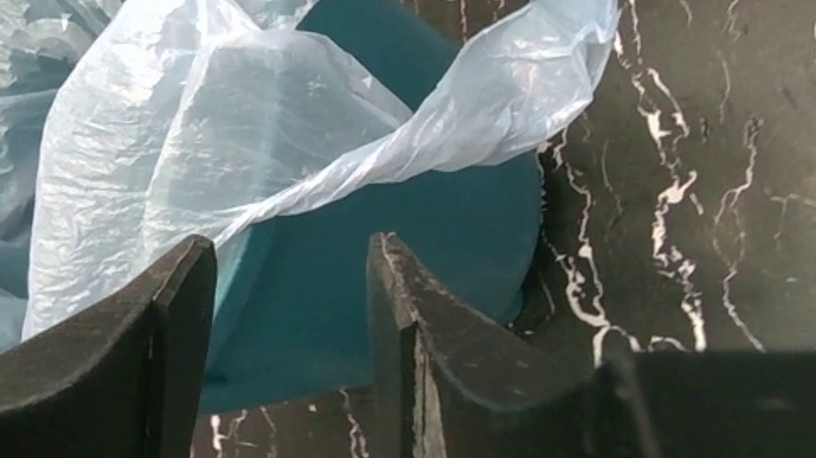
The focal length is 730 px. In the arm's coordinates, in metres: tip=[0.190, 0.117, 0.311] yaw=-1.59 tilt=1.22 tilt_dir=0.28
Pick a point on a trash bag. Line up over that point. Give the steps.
Trash bag: pixel (93, 142)
Spot straight below the gripper: (671, 305)
Offset right in the image: about -0.077 m
Offset up in the image: about 0.039 m
Image right, in the arm's axes = (cos(yaw), sin(yaw)) = (cos(-1.59), sin(-1.59)) = (-0.019, -1.000)
Image up, in the arm's axes = (-sin(yaw), cos(yaw)) = (1.000, -0.019)
Move = offset right * image right + offset up * image up = -0.077 * (-0.019, -1.000) + 0.039 * (1.000, -0.019) = (0.040, 0.076) m
Goal = tip + move = (0.190, 0.117) + (0.040, 0.076) = (0.230, 0.193) m
Length of the move = sqrt(0.040^2 + 0.076^2) = 0.086 m
Lined up before moving (within 0.02 m)? 0.086 >= 0.02, so no
